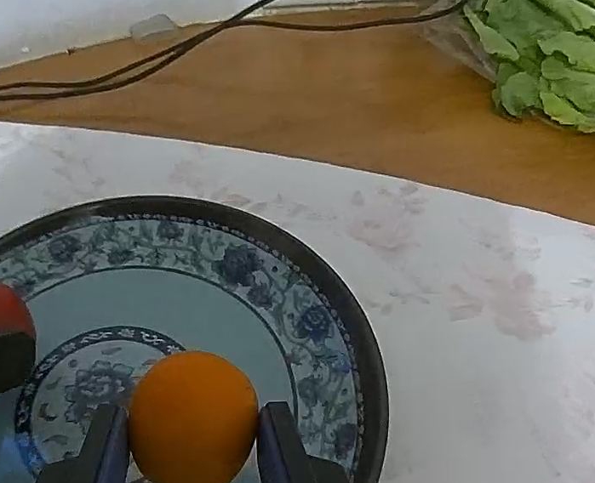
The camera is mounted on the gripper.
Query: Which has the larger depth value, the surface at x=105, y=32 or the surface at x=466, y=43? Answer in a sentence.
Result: The surface at x=105, y=32 is further away.
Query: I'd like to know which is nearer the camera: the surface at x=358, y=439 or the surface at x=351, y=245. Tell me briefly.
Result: Looks like the surface at x=358, y=439.
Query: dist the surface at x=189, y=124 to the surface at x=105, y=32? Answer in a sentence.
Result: I get 17.1 cm.
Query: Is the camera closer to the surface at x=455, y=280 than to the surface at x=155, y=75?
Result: Yes
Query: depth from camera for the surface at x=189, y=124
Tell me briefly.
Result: About 30.4 cm.
